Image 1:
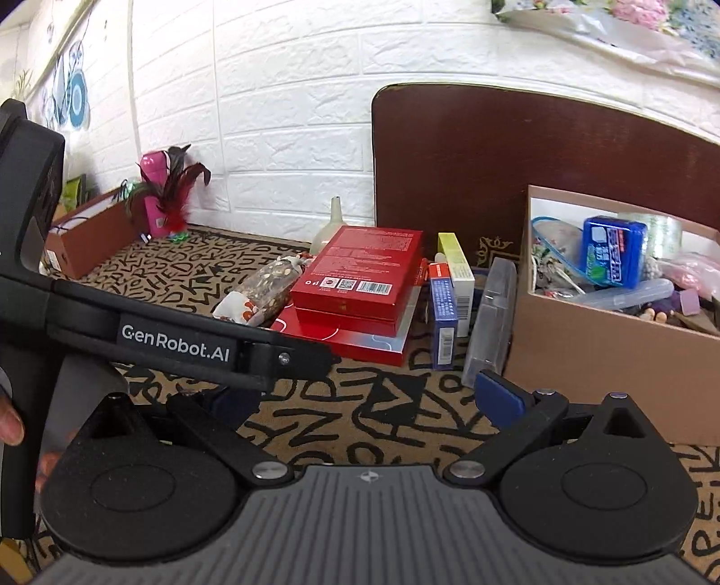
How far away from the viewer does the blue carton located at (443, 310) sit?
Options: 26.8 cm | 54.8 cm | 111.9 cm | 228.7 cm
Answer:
26.8 cm
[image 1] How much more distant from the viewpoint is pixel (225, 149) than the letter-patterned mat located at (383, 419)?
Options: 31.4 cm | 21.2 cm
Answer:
31.4 cm
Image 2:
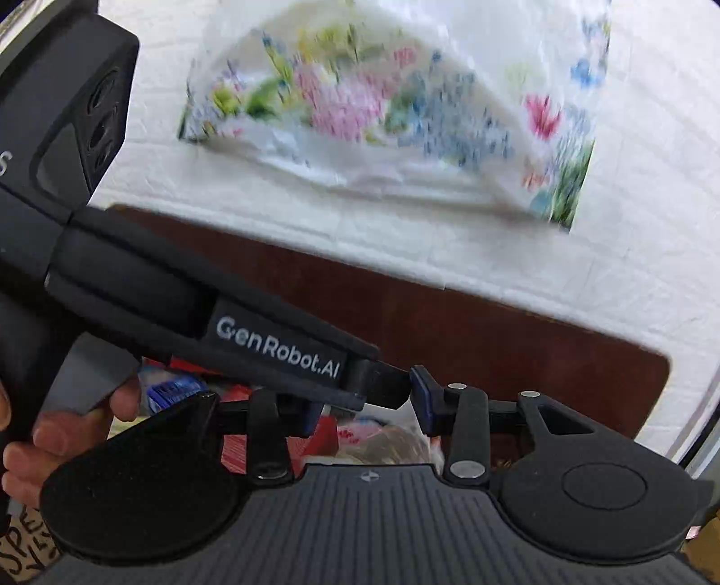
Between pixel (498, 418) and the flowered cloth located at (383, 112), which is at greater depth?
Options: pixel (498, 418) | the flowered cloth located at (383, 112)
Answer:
the flowered cloth located at (383, 112)
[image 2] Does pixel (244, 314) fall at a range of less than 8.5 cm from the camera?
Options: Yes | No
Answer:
Yes
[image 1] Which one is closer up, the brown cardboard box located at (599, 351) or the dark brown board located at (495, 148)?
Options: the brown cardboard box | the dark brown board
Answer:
the brown cardboard box
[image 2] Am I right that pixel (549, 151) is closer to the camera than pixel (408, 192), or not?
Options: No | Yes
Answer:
Yes
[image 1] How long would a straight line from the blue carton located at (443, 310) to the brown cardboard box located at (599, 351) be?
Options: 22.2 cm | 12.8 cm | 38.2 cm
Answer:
12.8 cm
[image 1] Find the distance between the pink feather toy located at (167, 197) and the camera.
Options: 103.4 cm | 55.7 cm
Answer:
55.7 cm
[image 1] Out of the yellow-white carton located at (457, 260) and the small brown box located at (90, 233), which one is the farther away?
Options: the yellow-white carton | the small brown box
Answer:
the small brown box
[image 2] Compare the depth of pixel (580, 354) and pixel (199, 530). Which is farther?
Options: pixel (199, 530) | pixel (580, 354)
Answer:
pixel (580, 354)
